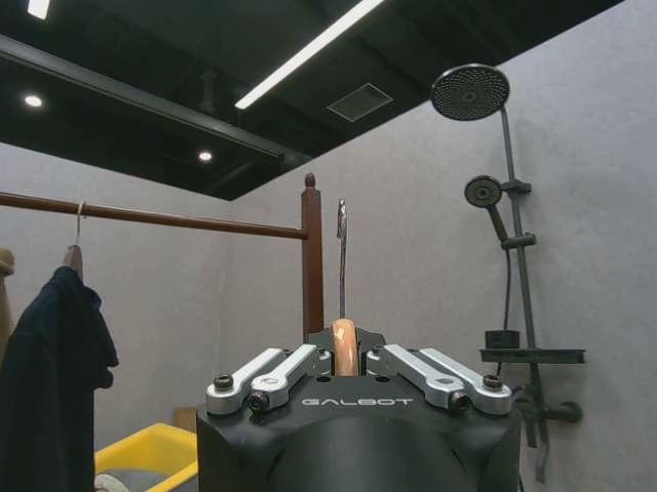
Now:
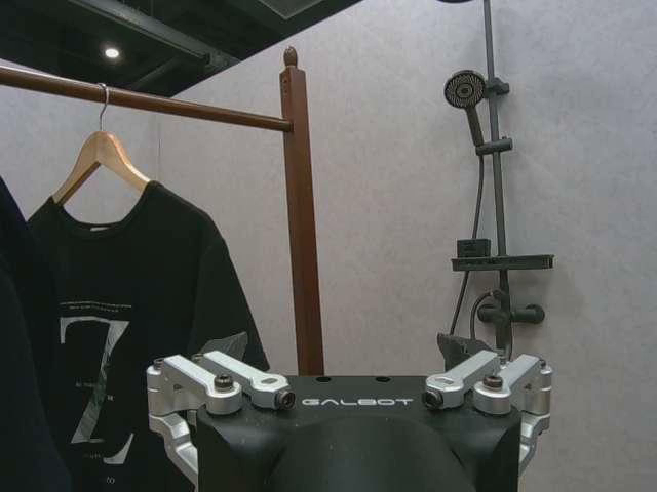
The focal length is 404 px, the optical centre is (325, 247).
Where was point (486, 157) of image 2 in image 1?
[511, 251]
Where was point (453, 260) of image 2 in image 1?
[481, 351]
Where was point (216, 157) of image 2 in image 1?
[276, 246]
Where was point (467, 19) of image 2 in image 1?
[489, 129]
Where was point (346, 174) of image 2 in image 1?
[387, 264]
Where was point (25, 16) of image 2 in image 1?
[144, 133]
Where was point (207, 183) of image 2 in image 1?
[268, 270]
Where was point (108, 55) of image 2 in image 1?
[202, 158]
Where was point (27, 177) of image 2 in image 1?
[123, 263]
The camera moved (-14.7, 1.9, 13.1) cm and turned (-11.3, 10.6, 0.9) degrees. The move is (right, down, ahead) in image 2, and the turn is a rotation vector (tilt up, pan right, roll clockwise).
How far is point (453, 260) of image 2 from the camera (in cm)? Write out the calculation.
Same point in image 1: (481, 351)
Lens distortion: small
Without the rotation = (481, 351) rotated by (11.3, -10.6, -0.9) degrees = (398, 264)
Parallax in x = 398 - 453 = -55 px
Pixels from centre = 398 - 325 = 73 px
Depth = (focal length * move right - pixels from centre * move ahead) / parallax = (404 * (-14.7) - 73 * 13.1) / (-55) = (-5938.8 - 956.3) / (-55) = -6895.1 / (-55) = 125.4 cm
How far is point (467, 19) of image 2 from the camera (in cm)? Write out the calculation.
Same point in image 1: (489, 129)
Lens distortion: small
Without the rotation = (489, 129) rotated by (11.3, -10.6, -0.9) degrees = (414, 44)
Parallax in x = 414 - 467 = -53 px
Pixels from centre = 414 - 325 = 89 px
Depth = (focal length * move right - pixels from centre * move ahead) / parallax = (404 * (-14.7) - 89 * 13.1) / (-53) = (-5938.8 - 1165.9) / (-53) = -7104.7 / (-53) = 134.1 cm
